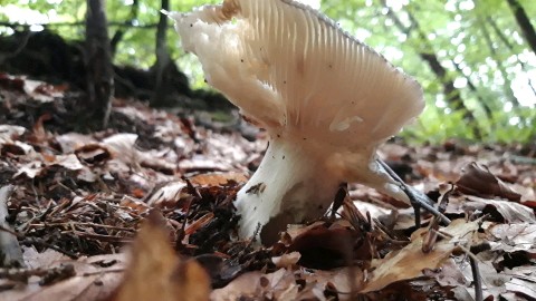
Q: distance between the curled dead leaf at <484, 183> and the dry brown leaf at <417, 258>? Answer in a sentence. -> The distance separating the curled dead leaf at <484, 183> and the dry brown leaf at <417, 258> is roughly 8.1 inches.
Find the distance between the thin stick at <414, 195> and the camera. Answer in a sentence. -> From the viewpoint of this photo, the thin stick at <414, 195> is 16.1 inches away.
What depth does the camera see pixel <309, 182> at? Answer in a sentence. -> In this image, the depth of pixel <309, 182> is roughly 15.6 inches.
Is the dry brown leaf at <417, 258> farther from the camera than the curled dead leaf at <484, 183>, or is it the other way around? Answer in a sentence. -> Between the dry brown leaf at <417, 258> and the curled dead leaf at <484, 183>, the greater distance from the camera belongs to the curled dead leaf.
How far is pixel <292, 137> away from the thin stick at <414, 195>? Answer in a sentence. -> The estimated distance from the thin stick at <414, 195> to pixel <292, 137> is 2.8 inches.
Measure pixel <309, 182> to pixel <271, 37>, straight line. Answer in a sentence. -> The Euclidean distance from pixel <309, 182> to pixel <271, 37> measures 3.0 inches.
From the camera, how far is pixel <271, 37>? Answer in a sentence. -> Looking through the camera, pixel <271, 37> is about 14.6 inches away.
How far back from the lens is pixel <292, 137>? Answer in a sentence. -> The camera is separated from pixel <292, 137> by 15.8 inches.
